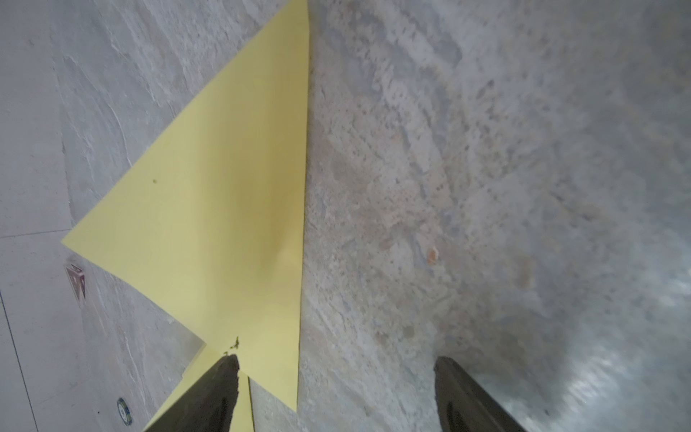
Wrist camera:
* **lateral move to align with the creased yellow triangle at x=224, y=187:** left 6.4 centimetres
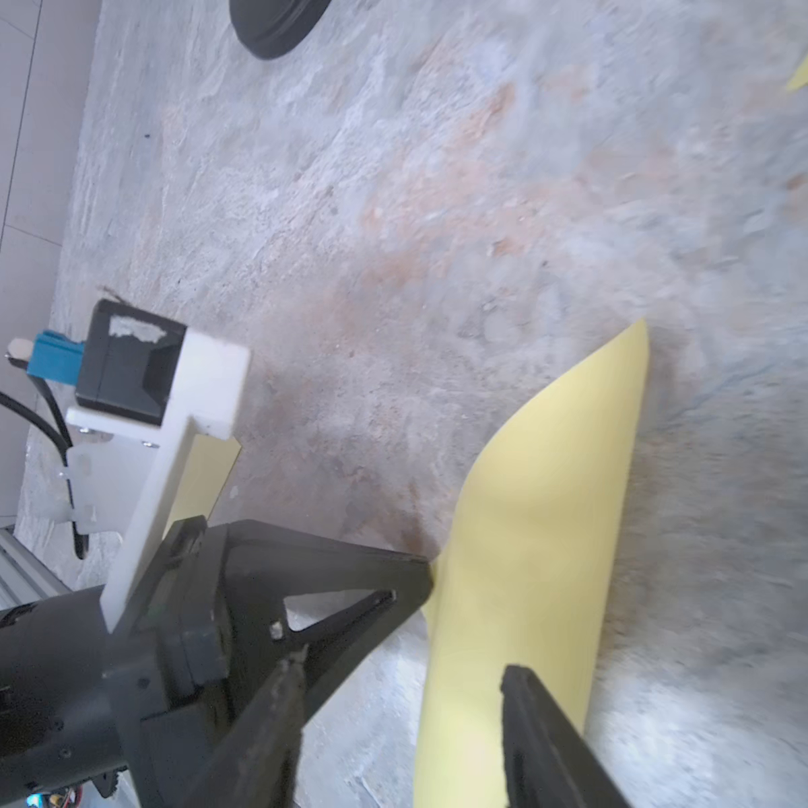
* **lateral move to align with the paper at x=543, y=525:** right 5.0 centimetres
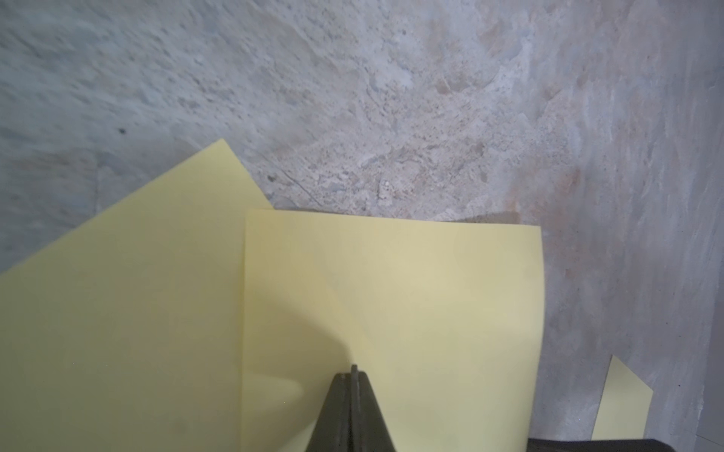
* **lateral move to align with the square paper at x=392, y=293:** right 1.6 centimetres
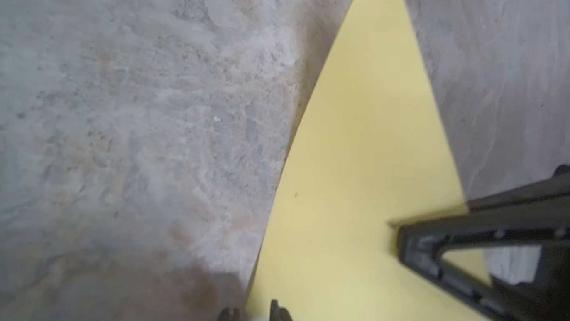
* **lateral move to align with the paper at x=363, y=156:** right 4.6 centimetres
